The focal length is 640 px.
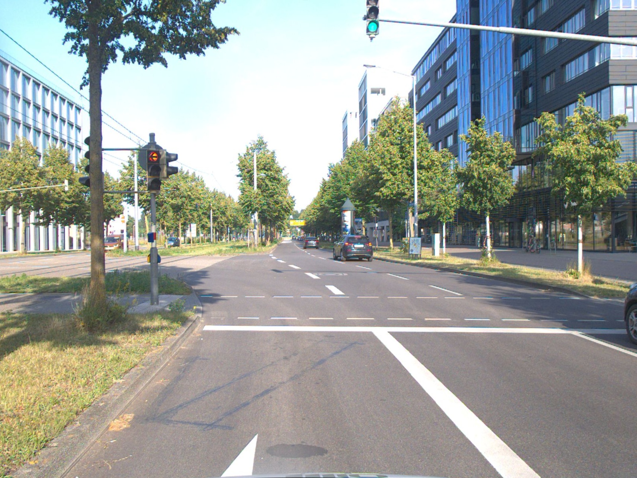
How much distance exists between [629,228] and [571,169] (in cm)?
3726

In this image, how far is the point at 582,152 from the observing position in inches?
738

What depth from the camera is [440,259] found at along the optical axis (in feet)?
113

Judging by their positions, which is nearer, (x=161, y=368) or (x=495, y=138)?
(x=161, y=368)

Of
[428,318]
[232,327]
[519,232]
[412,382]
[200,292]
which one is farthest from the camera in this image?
[519,232]

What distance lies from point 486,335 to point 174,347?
187 inches

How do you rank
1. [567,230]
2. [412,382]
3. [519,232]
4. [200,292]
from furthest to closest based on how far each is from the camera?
[519,232] > [567,230] > [200,292] > [412,382]

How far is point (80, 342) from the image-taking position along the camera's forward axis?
8.28 meters

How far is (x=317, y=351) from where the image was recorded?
27.4 feet

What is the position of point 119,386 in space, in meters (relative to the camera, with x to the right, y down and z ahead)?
(-1.81, 1.28, 5.82)

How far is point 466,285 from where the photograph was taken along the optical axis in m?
19.6

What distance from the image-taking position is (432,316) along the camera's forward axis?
12.1 metres

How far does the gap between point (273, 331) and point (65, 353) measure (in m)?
3.49

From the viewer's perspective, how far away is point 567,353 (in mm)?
8576

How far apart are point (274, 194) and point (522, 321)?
54448mm

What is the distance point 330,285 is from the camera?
18.9 m

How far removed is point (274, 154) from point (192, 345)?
5720 centimetres

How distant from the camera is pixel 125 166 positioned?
64.8 meters

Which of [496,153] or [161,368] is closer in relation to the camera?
[161,368]

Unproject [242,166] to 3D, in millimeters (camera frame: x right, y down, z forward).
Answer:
(-7683, -6967, 64975)

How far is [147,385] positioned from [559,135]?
17606mm

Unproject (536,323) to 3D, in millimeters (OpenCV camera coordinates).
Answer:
(3861, 1417, 11479)
